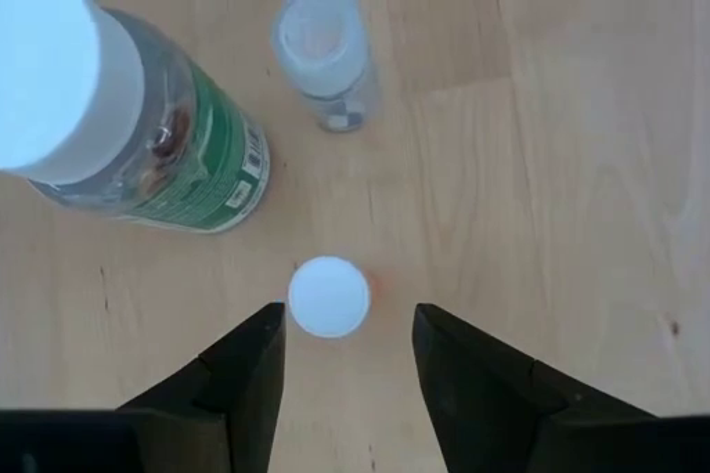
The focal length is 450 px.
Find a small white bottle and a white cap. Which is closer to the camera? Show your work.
Small white bottle: pixel (320, 33), depth ≈ 14.9 cm
White cap: pixel (36, 62), depth ≈ 10.6 cm
Depths: 10.6 < 14.9
Closer: white cap
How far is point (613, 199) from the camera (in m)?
0.184
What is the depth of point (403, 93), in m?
0.202
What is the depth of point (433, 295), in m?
0.197
